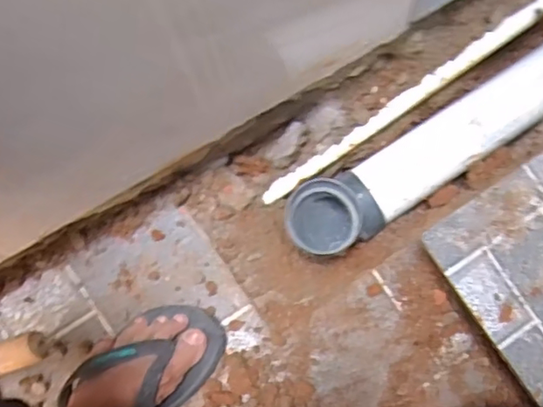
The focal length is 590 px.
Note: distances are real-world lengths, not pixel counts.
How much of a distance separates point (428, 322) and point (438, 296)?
0.113 ft

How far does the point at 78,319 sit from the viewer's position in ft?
2.395

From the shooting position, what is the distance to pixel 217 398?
680mm

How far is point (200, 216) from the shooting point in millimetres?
763

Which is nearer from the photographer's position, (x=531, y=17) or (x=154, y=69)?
(x=154, y=69)

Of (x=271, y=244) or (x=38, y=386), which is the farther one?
(x=271, y=244)

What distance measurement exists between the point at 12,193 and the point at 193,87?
0.597 ft

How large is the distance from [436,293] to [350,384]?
15.3 centimetres

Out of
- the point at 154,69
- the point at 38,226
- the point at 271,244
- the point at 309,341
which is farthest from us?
the point at 271,244

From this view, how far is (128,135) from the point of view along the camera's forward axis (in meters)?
0.589

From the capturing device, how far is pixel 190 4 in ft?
1.513

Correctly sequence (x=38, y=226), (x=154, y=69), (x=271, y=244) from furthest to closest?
(x=271, y=244) → (x=38, y=226) → (x=154, y=69)

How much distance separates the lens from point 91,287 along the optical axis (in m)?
0.741

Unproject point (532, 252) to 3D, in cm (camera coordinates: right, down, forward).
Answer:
(29.5, 5.5, 62.7)

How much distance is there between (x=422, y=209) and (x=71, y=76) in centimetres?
50.5

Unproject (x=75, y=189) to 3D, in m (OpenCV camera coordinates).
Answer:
(-0.182, -0.008, 0.615)

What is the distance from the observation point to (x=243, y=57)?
570mm

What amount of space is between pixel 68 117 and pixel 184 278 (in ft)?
0.877

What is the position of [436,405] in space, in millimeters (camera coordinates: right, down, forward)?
(198, 244, 664)

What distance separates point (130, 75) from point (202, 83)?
7.4cm

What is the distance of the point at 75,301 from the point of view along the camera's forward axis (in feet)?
2.417

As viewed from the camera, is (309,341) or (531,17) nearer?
(309,341)

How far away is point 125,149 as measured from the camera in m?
0.605
